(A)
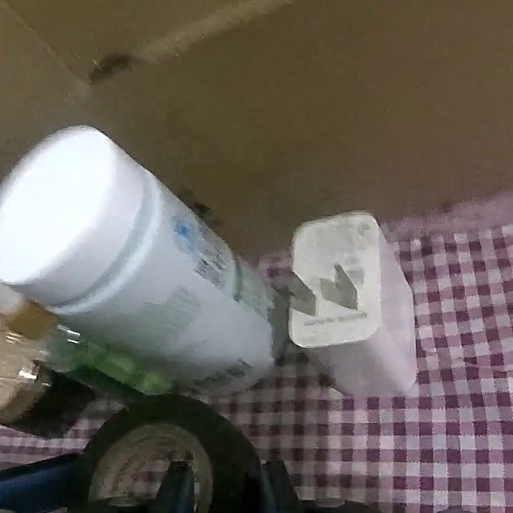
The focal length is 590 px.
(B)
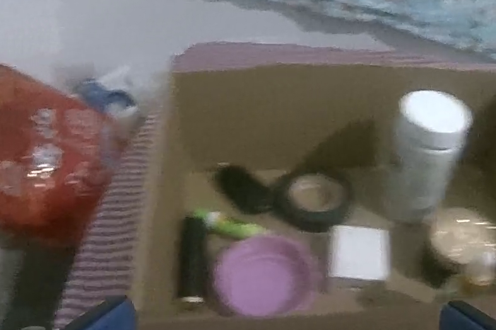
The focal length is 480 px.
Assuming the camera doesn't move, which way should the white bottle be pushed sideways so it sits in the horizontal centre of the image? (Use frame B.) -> Left
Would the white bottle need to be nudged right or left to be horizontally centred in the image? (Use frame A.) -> Right
